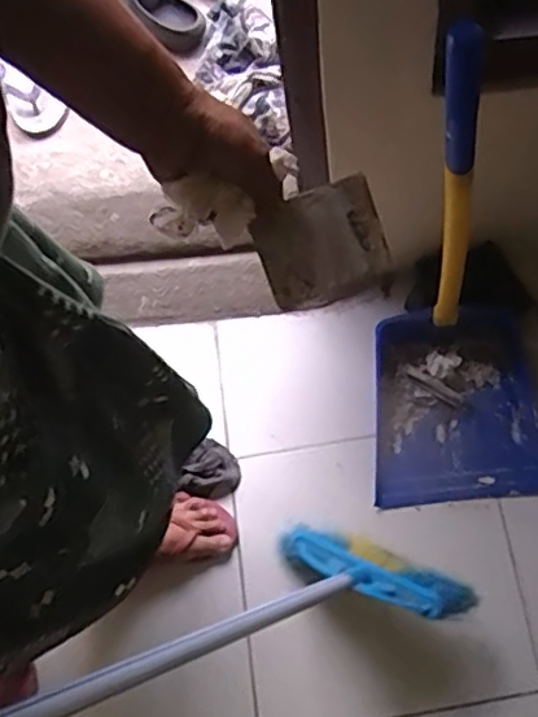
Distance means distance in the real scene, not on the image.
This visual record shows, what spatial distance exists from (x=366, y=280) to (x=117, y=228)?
1.314 ft

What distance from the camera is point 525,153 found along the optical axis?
3.216 feet

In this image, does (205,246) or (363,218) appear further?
(205,246)

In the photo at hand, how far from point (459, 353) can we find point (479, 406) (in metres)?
0.09

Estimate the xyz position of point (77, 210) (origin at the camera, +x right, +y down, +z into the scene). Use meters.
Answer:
(-0.285, -0.223, 1.136)

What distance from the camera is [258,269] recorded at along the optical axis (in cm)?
115.4

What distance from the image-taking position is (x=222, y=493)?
1.08 m

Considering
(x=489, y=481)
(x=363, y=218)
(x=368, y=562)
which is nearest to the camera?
(x=363, y=218)

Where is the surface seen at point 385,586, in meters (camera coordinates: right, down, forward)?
(0.142, 0.275, 0.861)

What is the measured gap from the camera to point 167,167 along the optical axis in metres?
0.50

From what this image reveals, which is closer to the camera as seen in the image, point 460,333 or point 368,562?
point 368,562

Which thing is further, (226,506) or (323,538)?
(226,506)

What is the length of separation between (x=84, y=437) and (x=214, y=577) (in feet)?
1.53

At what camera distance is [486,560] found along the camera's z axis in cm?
99.0

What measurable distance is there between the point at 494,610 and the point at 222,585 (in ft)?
1.24

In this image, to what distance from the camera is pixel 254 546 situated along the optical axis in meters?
1.04

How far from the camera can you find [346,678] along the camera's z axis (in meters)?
0.95

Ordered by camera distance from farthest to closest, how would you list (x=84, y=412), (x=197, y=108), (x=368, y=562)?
(x=368, y=562), (x=84, y=412), (x=197, y=108)

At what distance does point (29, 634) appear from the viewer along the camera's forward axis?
676 millimetres

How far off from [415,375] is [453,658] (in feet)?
1.33

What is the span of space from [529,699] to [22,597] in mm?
668

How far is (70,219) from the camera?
1141 mm

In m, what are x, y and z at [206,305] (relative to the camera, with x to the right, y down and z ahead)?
(-0.097, -0.085, 1.184)
